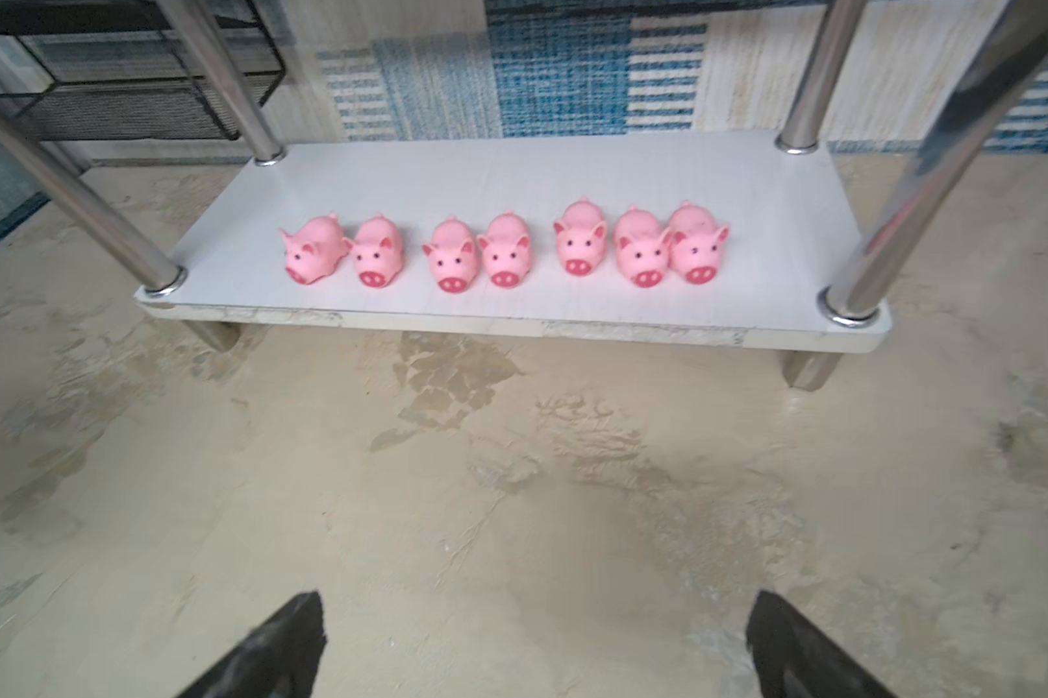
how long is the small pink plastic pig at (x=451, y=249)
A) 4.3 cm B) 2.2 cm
A

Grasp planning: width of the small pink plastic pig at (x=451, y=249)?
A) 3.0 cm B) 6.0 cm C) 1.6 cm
A

